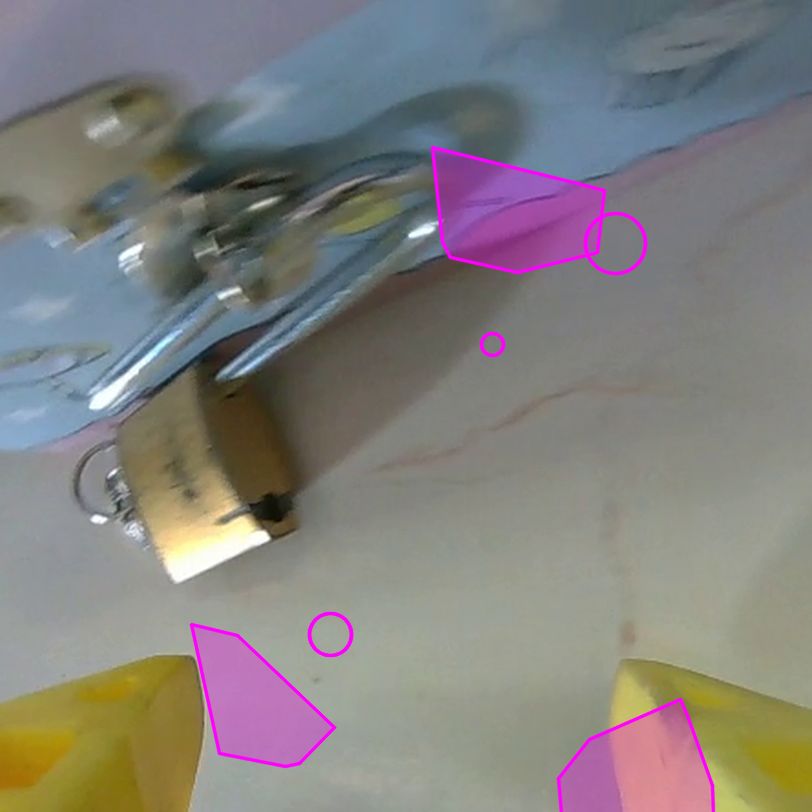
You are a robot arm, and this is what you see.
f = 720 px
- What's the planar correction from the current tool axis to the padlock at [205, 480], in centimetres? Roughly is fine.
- Left: 3 centimetres, then up: 2 centimetres
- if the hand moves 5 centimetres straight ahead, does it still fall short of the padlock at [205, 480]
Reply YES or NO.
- NO
